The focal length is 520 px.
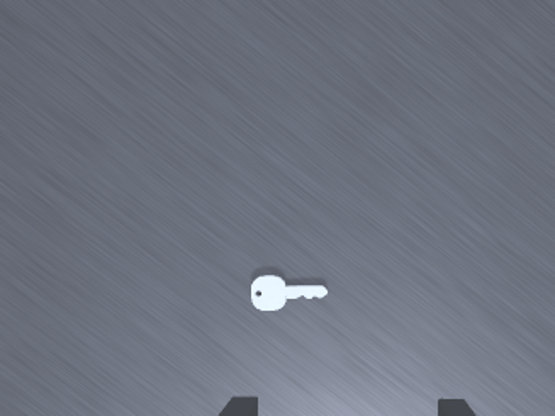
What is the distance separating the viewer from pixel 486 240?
323mm

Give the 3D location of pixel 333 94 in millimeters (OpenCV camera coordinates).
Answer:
(36, -71, 334)

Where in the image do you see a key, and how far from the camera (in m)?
(280, 292), 0.339 m

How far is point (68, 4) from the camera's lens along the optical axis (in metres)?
0.354

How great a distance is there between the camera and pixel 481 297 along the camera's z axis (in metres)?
0.325

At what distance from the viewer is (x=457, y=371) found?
0.328m

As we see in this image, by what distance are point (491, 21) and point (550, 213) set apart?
125 mm

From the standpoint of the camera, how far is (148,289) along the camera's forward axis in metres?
0.354

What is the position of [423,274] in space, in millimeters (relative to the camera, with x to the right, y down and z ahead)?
(95, 43, 329)

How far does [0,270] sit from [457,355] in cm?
30.6

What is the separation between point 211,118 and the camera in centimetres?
34.4

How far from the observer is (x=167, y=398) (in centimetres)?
35.5

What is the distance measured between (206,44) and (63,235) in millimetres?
154

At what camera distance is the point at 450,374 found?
12.94 inches

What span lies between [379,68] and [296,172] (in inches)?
3.26
